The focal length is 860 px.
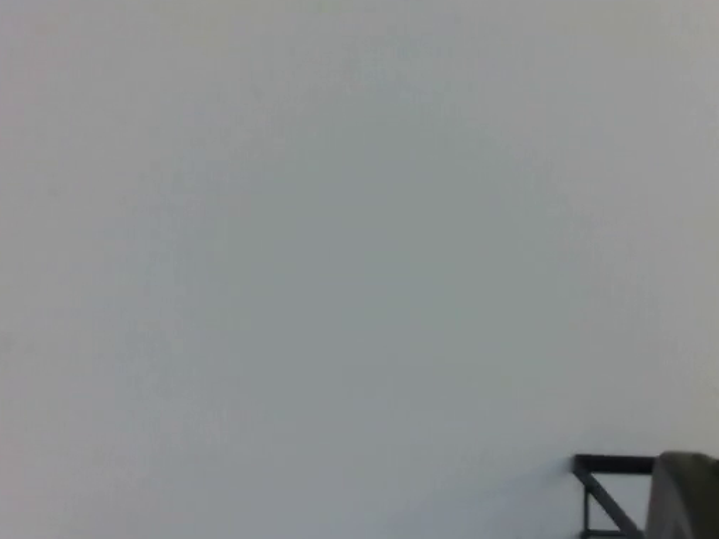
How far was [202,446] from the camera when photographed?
1.970ft

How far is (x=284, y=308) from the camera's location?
586 mm

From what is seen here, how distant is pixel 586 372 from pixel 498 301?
8.5 cm

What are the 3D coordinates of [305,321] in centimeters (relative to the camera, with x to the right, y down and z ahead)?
(-3.7, 3.5, 58.9)

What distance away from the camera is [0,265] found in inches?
22.41

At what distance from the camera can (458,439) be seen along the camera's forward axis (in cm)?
61.2

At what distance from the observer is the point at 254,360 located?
592 mm

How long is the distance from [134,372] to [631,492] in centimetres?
36.7

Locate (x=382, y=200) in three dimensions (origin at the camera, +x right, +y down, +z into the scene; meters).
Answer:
(0.015, -0.046, 0.577)

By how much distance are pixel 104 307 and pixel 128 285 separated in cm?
2.1

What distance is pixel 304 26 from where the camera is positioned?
1.819 feet

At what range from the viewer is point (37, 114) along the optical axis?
0.555 metres

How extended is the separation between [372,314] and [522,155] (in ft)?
0.485

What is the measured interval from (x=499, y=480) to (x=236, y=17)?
36.5 cm

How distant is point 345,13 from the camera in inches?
21.83

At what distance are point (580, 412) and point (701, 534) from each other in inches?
21.47

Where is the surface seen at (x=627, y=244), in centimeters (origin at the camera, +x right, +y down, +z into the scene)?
(18.6, -1.7, 59.5)

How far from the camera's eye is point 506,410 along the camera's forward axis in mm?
611
